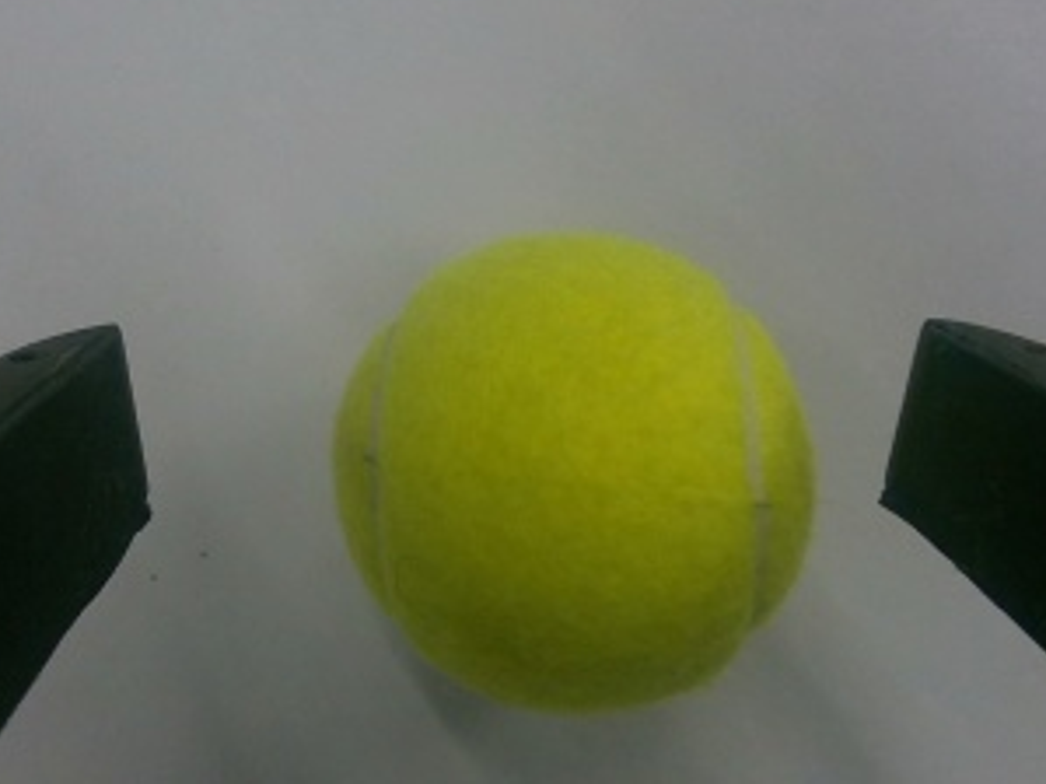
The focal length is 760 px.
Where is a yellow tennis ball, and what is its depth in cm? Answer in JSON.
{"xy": [575, 470], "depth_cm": 8.0}
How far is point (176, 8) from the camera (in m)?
0.16
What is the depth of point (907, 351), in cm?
14.7
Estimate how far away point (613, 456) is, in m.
0.08
